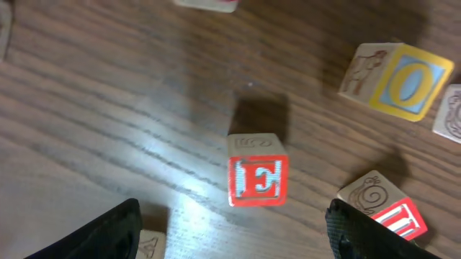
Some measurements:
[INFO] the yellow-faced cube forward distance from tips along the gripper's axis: 1.3 inches.
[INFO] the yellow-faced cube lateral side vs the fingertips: Right.
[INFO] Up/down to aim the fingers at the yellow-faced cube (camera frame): Up.
